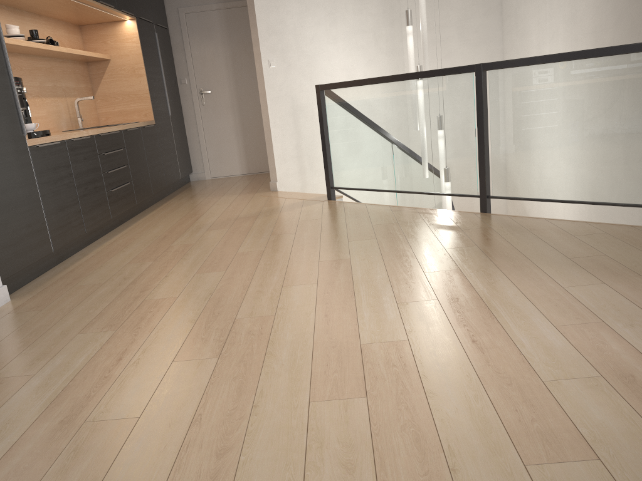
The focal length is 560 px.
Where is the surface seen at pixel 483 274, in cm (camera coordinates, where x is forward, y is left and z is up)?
(268, -78, -16)

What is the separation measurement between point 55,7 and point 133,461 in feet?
14.5

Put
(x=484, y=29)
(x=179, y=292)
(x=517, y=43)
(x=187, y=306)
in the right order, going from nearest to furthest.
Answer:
1. (x=187, y=306)
2. (x=179, y=292)
3. (x=517, y=43)
4. (x=484, y=29)

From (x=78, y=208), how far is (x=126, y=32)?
2.57 metres

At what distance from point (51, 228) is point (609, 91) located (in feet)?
11.6

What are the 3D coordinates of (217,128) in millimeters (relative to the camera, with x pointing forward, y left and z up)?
(7201, 1344, 1458)

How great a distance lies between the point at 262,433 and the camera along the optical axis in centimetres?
160

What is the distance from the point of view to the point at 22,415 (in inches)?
72.8

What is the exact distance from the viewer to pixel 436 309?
2329 millimetres

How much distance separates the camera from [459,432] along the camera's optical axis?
1503 mm

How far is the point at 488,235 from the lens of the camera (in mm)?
3332

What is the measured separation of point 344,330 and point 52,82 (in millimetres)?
4213

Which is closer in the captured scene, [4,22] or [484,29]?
[4,22]

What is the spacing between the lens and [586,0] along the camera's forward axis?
4602mm

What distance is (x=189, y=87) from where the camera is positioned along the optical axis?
7.08 metres

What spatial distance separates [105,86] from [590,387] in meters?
5.65

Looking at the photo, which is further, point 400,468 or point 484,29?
point 484,29

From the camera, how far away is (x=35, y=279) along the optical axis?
3.49 m

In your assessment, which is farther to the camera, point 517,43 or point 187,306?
point 517,43

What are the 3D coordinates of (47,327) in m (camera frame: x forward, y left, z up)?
(2.63, 1.29, -0.41)

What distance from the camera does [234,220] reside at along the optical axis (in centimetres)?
456

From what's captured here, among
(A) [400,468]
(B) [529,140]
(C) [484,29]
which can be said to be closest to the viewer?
(A) [400,468]

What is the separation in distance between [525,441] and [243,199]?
4385 mm
